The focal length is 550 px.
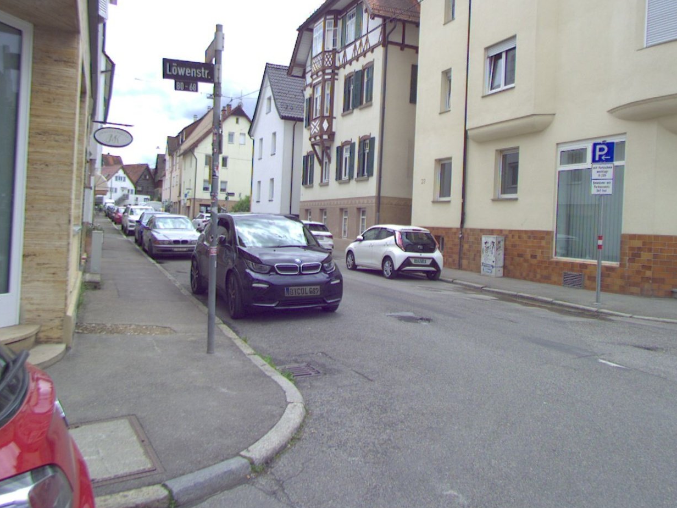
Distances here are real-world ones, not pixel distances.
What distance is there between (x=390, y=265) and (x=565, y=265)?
4390 millimetres

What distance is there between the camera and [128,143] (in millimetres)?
14175

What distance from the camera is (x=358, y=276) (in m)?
14.6

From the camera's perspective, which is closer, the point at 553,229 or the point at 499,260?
the point at 553,229

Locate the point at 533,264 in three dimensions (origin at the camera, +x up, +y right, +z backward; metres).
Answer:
(-0.25, 5.24, -15.18)

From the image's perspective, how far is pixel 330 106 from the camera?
27.1 metres

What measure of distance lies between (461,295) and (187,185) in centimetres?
6023

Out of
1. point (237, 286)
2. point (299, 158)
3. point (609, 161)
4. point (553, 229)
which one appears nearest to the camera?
point (237, 286)

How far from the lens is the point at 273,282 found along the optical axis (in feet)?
25.9

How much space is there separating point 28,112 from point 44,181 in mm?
665

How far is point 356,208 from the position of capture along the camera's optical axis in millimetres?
24964

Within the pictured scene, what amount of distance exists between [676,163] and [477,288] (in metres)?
4.96

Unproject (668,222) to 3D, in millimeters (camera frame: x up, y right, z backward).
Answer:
(667, 6943, -12011)

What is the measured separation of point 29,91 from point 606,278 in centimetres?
1240

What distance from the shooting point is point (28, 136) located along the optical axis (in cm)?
514

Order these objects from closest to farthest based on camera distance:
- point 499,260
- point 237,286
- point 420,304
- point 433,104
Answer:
point 237,286 → point 420,304 → point 499,260 → point 433,104

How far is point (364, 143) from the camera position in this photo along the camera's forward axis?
80.5 ft

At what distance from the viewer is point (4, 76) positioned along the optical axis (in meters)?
4.93

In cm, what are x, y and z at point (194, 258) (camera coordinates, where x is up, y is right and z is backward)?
(-9, -283, -1057)

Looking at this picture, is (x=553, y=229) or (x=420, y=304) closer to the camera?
(x=420, y=304)

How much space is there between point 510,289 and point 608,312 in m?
2.76

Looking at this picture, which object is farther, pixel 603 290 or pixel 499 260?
pixel 499 260

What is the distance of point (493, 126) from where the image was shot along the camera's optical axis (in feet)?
53.0
